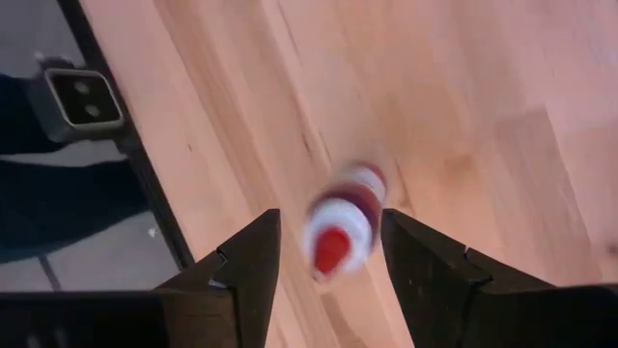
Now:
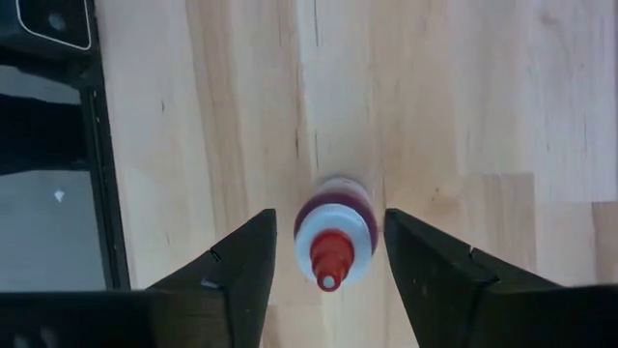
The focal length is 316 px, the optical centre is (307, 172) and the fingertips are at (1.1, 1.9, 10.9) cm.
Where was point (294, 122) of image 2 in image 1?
[298, 126]
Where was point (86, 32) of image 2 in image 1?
[115, 107]
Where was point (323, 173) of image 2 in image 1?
[337, 163]
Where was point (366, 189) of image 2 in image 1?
[377, 171]
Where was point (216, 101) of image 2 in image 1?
[229, 127]
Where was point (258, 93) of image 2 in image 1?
[260, 110]
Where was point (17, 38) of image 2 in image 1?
[69, 134]
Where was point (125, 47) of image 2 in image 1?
[148, 107]
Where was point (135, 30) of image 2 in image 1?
[150, 92]
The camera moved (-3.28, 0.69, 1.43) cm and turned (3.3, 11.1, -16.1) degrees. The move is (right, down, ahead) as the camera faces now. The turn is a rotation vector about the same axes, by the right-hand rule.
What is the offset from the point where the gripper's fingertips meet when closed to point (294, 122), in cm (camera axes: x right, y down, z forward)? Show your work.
Same point in image 1: (298, 126)
Lens distortion: small
Corrected for the turn = (298, 126) rotated by (-3.3, -11.1, 16.1) degrees = (248, 134)
Shift in x = 248 - 294 = -46 px
Pixels from centre = 248 - 307 = -59 px
Depth = (focal length * move right - pixels from centre * move ahead) / shift = (316 * (-3.28) - (-59) * 1.43) / (-46) = (-1036.48 - (-84.37)) / (-46) = -952.11 / (-46) = 20.7 cm
Right of the camera = (x - centre x) * depth / focal length = (294 - 307) * 20.7 / 316 = -0.9 cm
Down from the camera = (y - centre y) * depth / focal length = (122 - 172) * 20.7 / 316 = -3.3 cm
From the fingertips = (right, down, depth) - fingertips = (-0.9, -3.3, 20.7) - (1.1, 1.9, 10.9) = (-2.0, -5.2, 9.8) cm
Would the fingertips close on that exact spot? no
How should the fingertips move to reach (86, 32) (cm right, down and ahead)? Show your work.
Same point in image 1: (115, 107)
Lens distortion: small
Corrected for the turn = (115, 107) rotated by (-3.3, -11.1, 16.1) degrees = (52, 51)
Shift in x = 52 - 86 = -34 px
Pixels from centre = 52 - 307 = -255 px
Depth = (focal length * move right - pixels from centre * move ahead) / shift = (316 * (-3.28) - (-255) * 1.43) / (-34) = (-1036.48 - (-364.65)) / (-34) = -671.83 / (-34) = 19.8 cm
Right of the camera ≈ -14.0 cm
Down from the camera ≈ -8.9 cm
From the fingertips = (right, down, depth) - fingertips = (-14.0, -8.9, 19.8) - (1.1, 1.9, 10.9) = (-15.1, -10.8, 8.9) cm
Would the fingertips close on that exact spot? no
